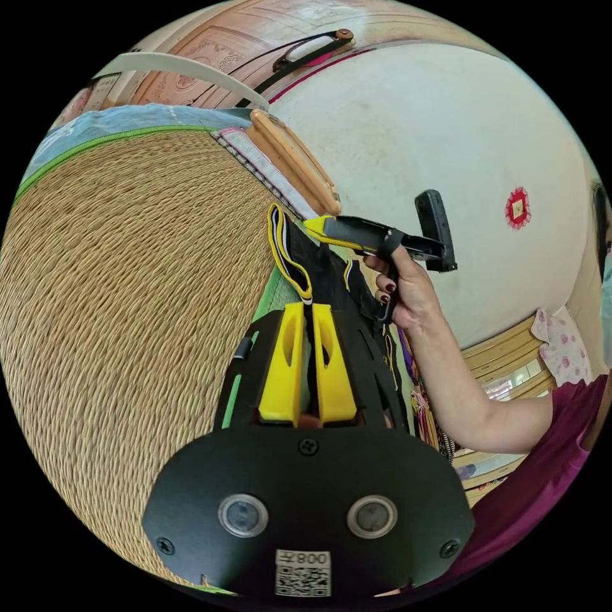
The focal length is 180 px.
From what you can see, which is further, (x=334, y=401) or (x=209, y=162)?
(x=209, y=162)

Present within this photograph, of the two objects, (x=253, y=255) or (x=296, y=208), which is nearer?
(x=253, y=255)

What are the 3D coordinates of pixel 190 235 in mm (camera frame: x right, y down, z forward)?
(-136, -86, 168)

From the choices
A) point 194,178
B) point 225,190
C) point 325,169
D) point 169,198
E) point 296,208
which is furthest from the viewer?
point 325,169

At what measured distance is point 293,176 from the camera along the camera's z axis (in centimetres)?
44.1

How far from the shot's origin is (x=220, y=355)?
15.8 centimetres

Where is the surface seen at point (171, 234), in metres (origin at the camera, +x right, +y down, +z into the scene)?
(-0.148, -0.081, 0.147)

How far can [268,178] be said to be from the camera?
0.35 metres

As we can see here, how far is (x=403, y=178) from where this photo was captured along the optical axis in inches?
27.99

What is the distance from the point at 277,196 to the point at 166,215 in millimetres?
313

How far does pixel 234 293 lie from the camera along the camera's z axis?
200 mm

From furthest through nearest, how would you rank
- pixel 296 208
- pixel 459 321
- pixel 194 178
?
pixel 459 321, pixel 296 208, pixel 194 178

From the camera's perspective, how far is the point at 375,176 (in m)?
0.73

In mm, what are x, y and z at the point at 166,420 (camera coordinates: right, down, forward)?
(-110, 86, 95)

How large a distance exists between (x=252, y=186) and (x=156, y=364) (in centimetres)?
37.1

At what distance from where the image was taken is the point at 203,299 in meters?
0.16

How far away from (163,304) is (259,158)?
420 mm

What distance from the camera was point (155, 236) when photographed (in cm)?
13.1

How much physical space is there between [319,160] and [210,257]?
878mm

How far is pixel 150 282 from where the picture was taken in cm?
11.9

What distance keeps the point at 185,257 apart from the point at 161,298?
0.180 feet

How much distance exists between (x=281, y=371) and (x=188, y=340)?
113 millimetres

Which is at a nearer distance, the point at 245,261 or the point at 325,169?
the point at 245,261
